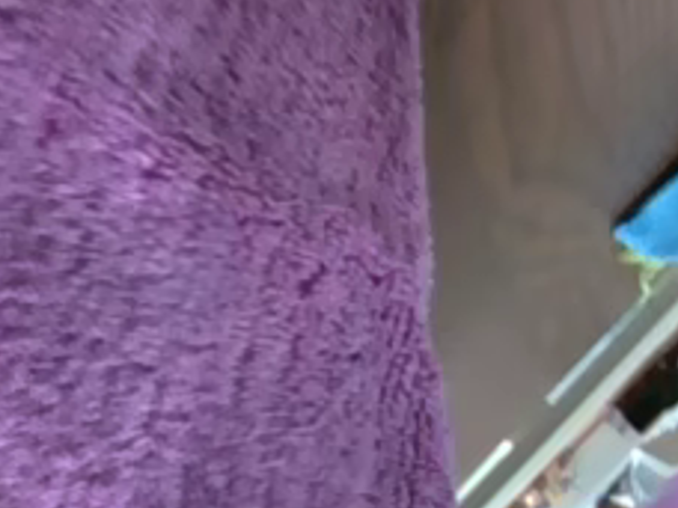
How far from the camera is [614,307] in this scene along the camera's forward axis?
0.81 metres

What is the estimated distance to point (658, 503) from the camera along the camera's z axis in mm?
1651

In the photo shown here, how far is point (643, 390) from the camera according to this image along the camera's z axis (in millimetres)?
1251

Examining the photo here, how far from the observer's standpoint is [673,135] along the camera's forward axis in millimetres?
563

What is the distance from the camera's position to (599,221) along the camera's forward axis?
56.8cm

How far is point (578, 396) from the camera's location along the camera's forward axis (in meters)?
1.14

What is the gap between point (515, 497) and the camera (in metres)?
1.18

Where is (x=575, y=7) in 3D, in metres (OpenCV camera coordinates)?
(0.072, -0.077, 0.339)

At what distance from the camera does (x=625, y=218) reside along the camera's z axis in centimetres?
60.9

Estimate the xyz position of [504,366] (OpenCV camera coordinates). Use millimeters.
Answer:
(103, 75, 654)

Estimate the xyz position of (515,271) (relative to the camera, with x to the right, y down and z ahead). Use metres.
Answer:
(0.084, 0.010, 0.507)

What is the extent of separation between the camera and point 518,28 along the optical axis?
1.033ft
